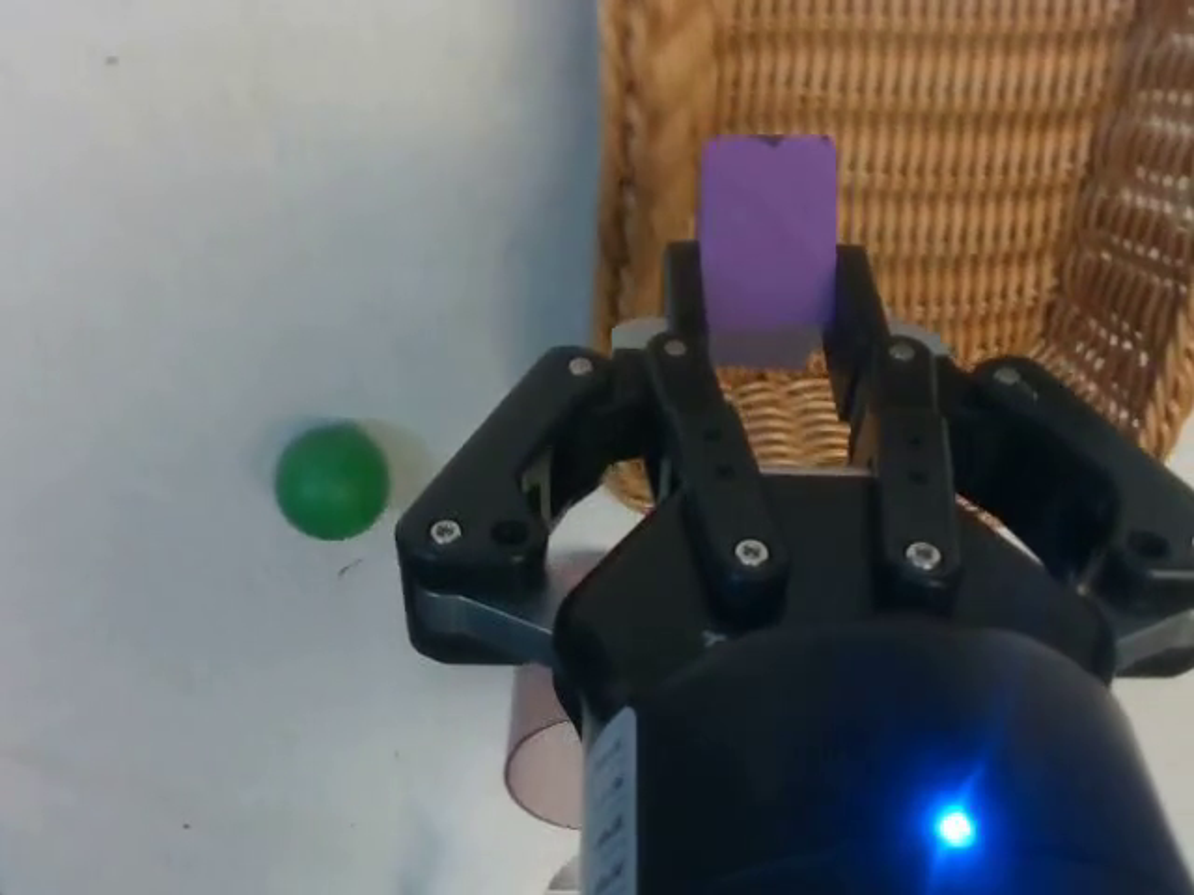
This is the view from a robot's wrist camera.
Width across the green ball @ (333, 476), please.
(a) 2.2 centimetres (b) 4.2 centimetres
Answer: b
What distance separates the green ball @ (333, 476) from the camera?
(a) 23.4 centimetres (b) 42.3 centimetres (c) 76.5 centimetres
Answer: b
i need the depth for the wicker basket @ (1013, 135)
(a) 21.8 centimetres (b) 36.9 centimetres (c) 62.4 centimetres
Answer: b
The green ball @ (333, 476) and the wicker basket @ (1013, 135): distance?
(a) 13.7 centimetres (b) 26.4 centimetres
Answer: b
